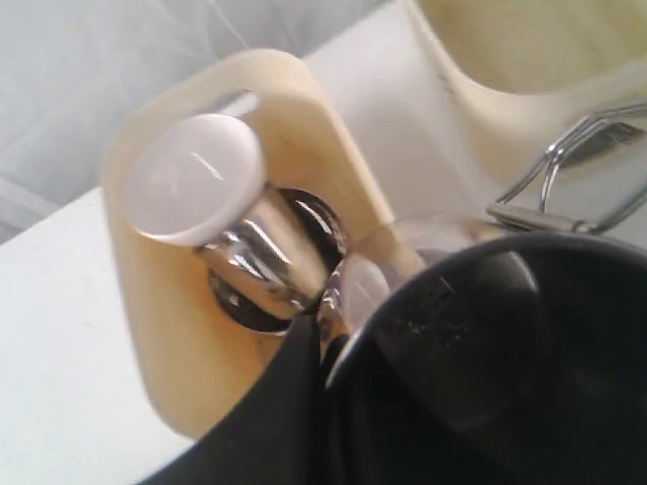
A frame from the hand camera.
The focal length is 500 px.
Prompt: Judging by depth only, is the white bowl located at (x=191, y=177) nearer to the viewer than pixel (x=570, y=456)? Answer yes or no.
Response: No

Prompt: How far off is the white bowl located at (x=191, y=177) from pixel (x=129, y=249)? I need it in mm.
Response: 69 mm

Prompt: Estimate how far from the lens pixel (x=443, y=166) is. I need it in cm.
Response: 45.4 cm

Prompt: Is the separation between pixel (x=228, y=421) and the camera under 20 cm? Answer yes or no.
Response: Yes

